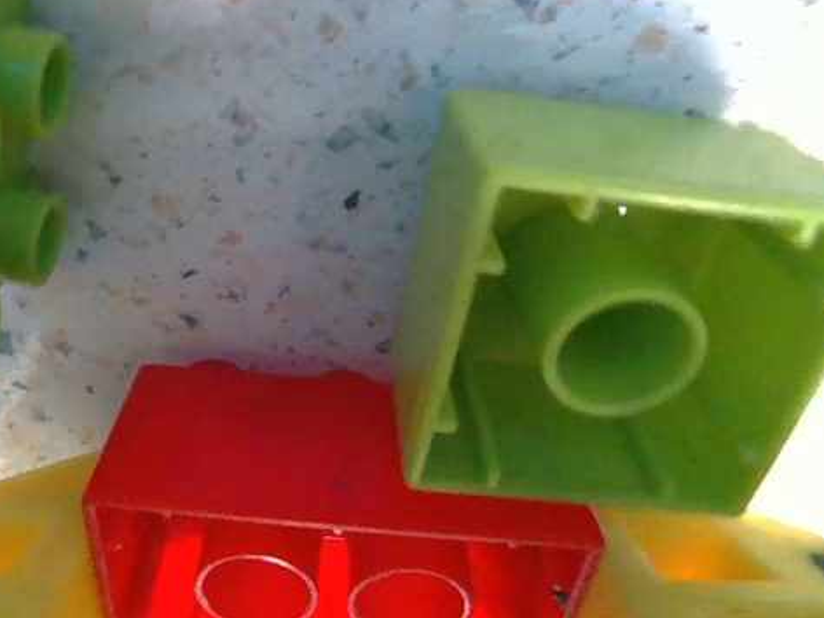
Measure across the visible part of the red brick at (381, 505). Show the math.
Physical size ~ 4.7 cm
Endpoints: (84, 505), (575, 505)
Size in the image = 575 - 84 = 491 px
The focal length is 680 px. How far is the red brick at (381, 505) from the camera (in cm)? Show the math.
Distance = focal length * physical size / size in the image = 680 * 4.7 / 491 = 6.5 cm
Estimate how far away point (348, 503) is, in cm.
6.4
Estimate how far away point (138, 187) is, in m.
0.072
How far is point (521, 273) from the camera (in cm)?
6.2
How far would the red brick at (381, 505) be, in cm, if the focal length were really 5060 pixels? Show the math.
Distance = focal length * physical size / size in the image = 5060 * 4.7 / 491 = 48.4 cm
